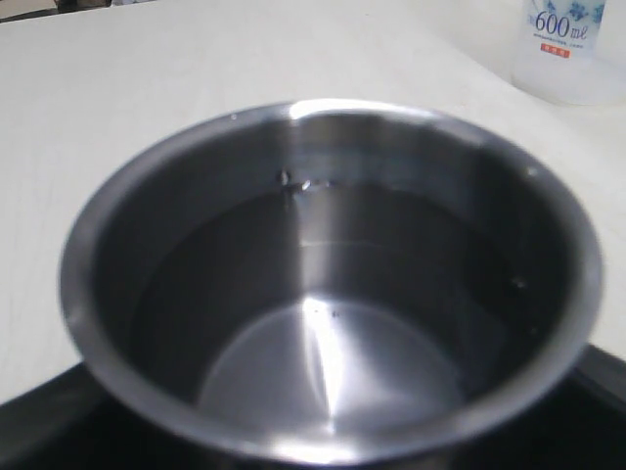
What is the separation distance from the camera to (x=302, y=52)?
0.342 metres

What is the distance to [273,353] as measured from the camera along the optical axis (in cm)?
12.9

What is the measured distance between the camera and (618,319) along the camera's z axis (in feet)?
0.502

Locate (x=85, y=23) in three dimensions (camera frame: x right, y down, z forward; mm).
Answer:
(-191, -162, 410)

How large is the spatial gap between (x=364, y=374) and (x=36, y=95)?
0.280 m

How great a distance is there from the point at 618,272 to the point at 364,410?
10.9 centimetres

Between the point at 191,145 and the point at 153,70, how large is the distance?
248 millimetres

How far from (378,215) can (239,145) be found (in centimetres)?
4.0

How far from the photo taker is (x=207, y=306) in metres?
0.123

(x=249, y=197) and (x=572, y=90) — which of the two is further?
(x=572, y=90)

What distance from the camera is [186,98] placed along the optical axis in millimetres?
291

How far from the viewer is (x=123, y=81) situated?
31.4 cm

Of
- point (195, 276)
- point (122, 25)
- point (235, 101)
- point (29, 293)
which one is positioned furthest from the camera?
point (122, 25)

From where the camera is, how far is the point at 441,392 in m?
0.121

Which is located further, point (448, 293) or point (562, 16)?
point (562, 16)

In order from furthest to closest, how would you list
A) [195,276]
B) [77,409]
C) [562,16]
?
1. [562,16]
2. [195,276]
3. [77,409]

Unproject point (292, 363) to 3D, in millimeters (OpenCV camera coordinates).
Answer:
(-5, 39, 128)

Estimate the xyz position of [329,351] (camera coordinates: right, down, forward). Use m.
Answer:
(0.005, 0.036, 0.130)

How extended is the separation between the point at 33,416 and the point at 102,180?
179mm

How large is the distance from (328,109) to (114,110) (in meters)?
0.210

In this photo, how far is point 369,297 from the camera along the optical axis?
136mm

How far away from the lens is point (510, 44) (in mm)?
334

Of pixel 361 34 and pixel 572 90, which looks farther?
pixel 361 34
